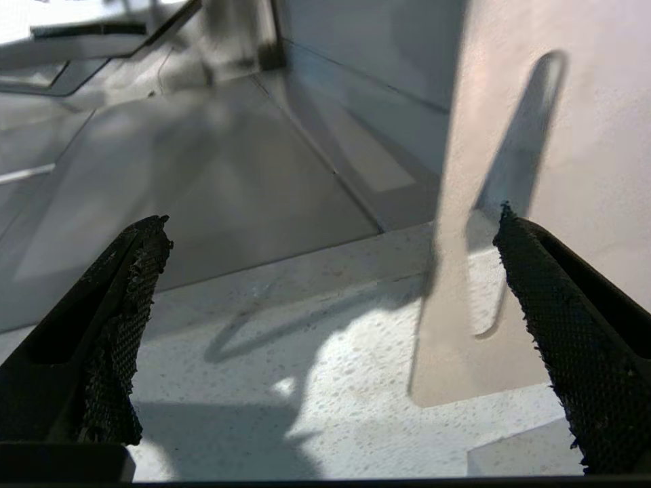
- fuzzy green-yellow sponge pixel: No fuzzy green-yellow sponge in this image.
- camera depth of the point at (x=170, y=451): 235 mm.
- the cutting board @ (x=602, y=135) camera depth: 208 mm.
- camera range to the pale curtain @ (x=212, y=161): No pale curtain in view.
